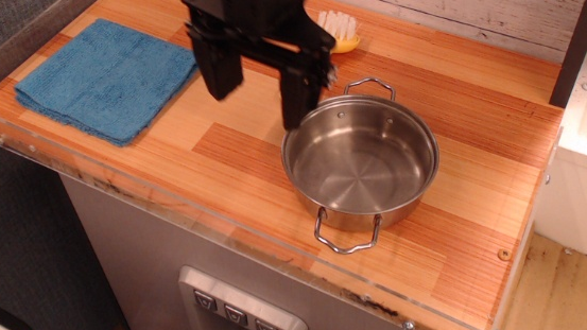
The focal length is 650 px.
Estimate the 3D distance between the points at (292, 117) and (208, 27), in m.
0.07
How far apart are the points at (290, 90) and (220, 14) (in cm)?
5.9
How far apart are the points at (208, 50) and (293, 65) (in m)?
0.06
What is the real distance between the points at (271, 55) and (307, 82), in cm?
2.7
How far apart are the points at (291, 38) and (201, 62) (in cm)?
7.3
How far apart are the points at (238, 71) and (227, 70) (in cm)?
1.2
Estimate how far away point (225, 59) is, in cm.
39.9
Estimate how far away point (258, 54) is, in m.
0.37
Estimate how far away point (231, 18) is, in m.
0.35
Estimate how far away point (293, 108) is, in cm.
36.6
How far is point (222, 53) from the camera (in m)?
0.40
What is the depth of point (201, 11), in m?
0.37
